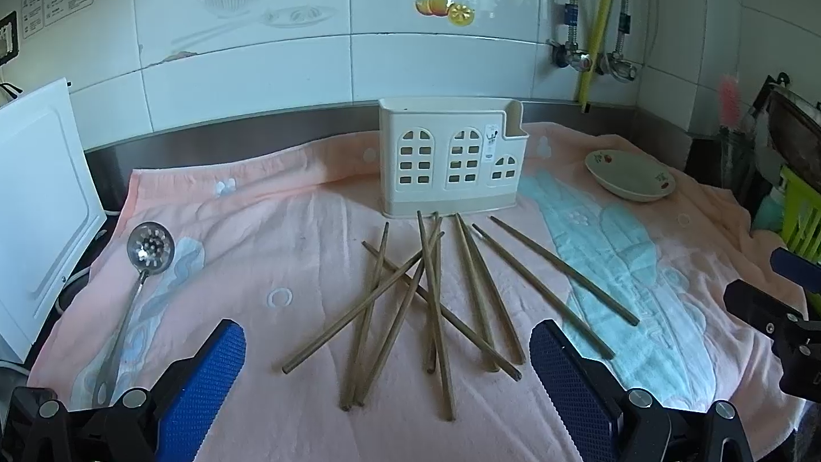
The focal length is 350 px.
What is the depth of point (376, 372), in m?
0.266
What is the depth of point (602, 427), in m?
0.061
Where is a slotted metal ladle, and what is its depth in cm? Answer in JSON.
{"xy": [149, 245], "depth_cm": 35.5}
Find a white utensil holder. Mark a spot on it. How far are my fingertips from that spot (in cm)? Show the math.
Where the fingertips would meet: at (387, 315), depth ≈ 13.1 cm
White utensil holder: at (452, 154), depth ≈ 41.9 cm
Forward = object depth − fingertip depth = 41.9 − 13.1 = 28.8 cm
Right of the fingertips ≈ 7.9 cm
Down from the fingertips ≈ -11.9 cm
Distance = √(forward² + right² + down²) = √(28.8² + 7.9² + (-11.9)²) = 32.1 cm
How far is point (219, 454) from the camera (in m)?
0.194
